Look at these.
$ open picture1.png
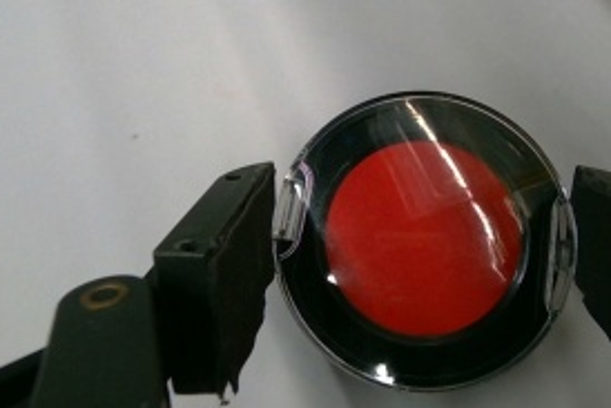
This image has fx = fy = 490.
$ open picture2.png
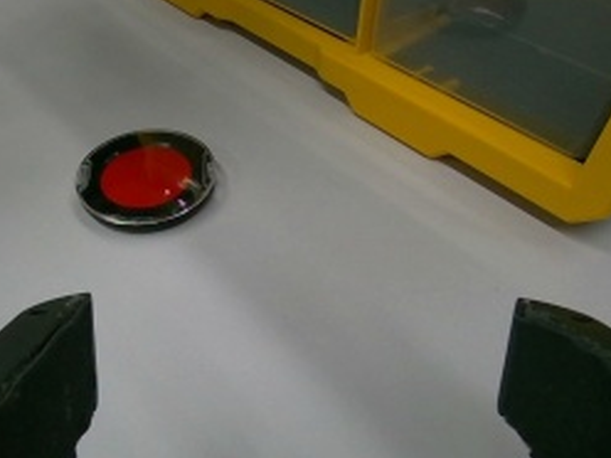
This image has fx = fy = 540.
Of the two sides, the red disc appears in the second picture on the left.
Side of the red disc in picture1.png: right.
